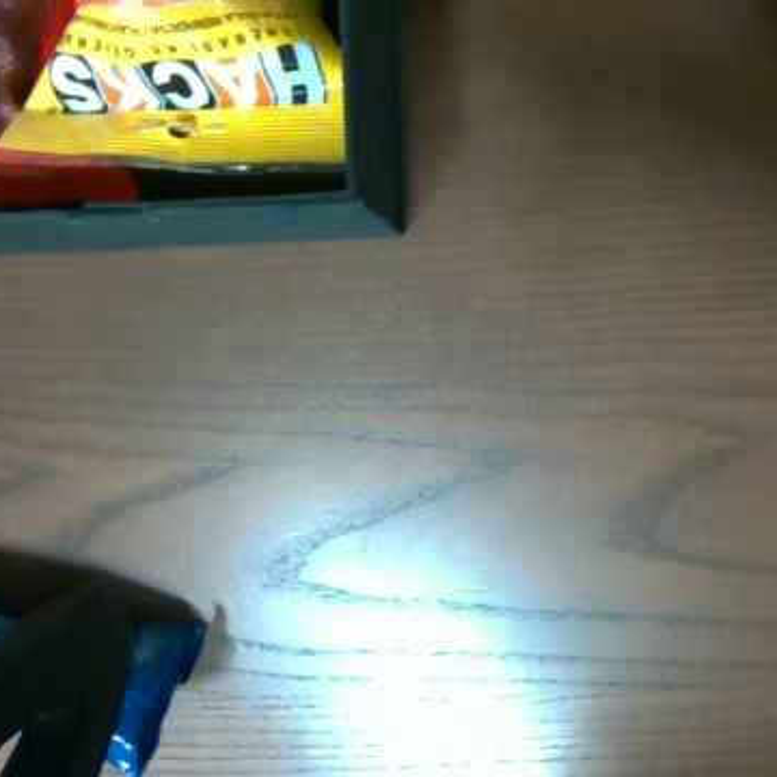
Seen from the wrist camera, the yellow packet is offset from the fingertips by 8.7 cm left.
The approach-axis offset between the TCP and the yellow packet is 16.1 cm.
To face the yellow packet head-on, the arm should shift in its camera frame up.
